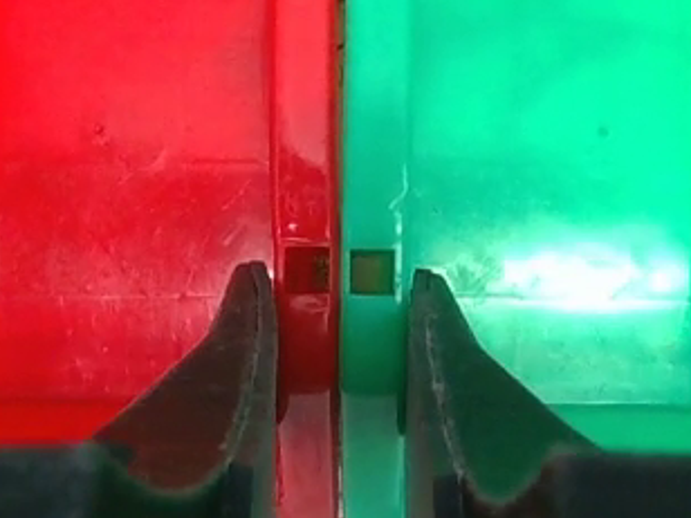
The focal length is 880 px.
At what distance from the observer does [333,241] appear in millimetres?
133

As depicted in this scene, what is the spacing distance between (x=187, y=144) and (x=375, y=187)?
91 millimetres

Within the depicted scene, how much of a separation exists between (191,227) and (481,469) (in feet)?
0.487

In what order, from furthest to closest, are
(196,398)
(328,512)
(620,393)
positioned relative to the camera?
1. (620,393)
2. (328,512)
3. (196,398)

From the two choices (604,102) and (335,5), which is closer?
(335,5)

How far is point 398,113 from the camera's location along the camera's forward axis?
0.133 m

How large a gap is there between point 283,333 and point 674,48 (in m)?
0.145

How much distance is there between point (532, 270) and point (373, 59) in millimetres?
92

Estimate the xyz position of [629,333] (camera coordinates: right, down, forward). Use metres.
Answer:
(0.067, 0.017, 0.209)

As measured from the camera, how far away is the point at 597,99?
0.693 feet

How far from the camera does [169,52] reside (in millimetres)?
212

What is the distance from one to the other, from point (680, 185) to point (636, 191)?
1.1cm

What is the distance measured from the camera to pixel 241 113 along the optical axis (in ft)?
0.694

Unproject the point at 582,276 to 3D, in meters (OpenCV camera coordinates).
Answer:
(0.056, 0.004, 0.210)

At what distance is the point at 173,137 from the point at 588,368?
11.3 centimetres

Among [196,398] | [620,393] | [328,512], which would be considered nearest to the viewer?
[196,398]

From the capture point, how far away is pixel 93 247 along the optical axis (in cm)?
21.2

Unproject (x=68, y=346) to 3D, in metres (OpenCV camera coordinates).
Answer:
(-0.065, 0.020, 0.211)

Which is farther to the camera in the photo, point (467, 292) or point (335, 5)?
point (467, 292)

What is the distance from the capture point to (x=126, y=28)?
213 mm

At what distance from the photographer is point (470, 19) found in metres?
0.212

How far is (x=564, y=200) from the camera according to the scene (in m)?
0.211

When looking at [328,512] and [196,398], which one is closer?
[196,398]
